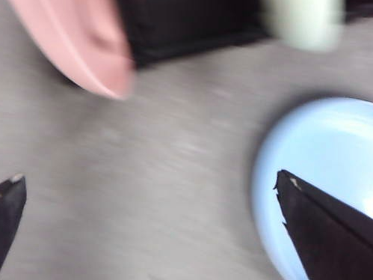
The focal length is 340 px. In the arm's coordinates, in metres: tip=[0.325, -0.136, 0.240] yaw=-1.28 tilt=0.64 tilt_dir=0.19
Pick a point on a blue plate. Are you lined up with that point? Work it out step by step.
Blue plate: pixel (326, 168)
Spot straight below the gripper: (137, 193)
Error right in the image ≈ 0.188 m
Error up in the image ≈ 0.023 m
Image right, in the arm's axes = (cos(yaw), sin(yaw)) = (cos(-1.28), sin(-1.28)) = (0.287, -0.958)
Image up, in the arm's axes = (-sin(yaw), cos(yaw)) = (0.958, 0.287)
Move = error right * image right + error up * image up = 0.188 * (0.287, -0.958) + 0.023 * (0.958, 0.287) = (0.076, -0.174) m
New position = tip + move = (0.325, -0.136) + (0.076, -0.174) = (0.401, -0.310) m
Length of the move = sqrt(0.076^2 + (-0.174)^2) = 0.190 m
Lined up (within 0.02 m)? 0.190 >= 0.02, so no
